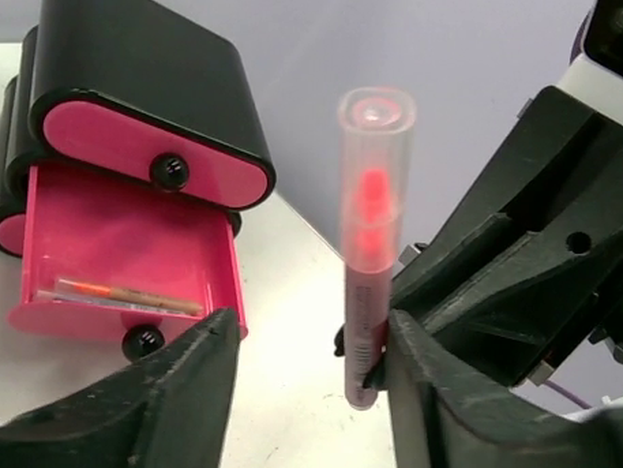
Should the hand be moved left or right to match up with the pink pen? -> Right.
